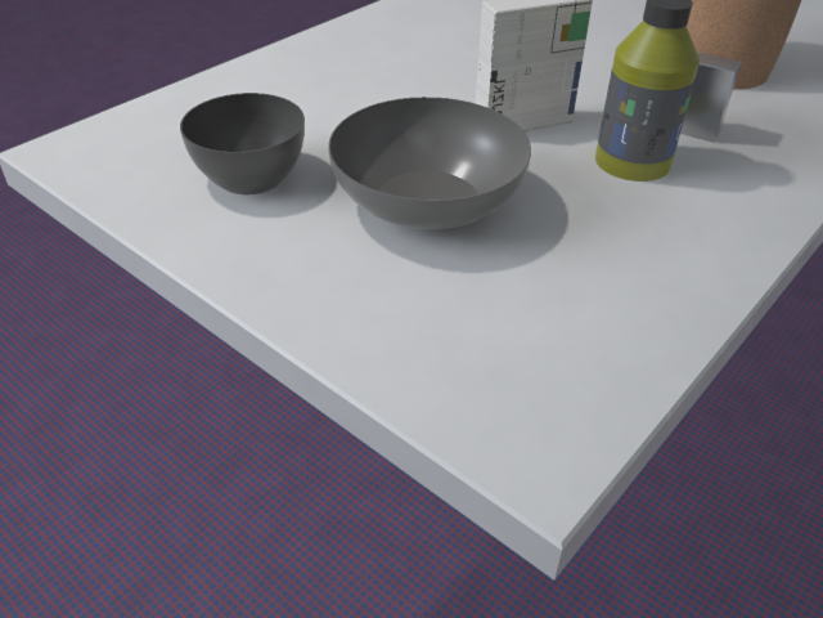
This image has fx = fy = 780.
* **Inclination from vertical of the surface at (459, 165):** 55°
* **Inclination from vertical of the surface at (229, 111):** 10°
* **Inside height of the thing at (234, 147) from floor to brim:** 42 mm
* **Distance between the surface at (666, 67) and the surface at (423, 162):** 181 mm
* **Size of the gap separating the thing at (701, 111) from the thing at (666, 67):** 34 mm
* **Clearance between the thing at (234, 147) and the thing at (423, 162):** 23 mm
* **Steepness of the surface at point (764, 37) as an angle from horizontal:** 87°
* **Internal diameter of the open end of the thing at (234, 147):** 84 mm
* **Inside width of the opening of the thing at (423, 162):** 134 mm
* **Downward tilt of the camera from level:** 42°
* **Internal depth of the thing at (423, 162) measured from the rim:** 44 mm
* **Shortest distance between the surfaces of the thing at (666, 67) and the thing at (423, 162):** 72 mm
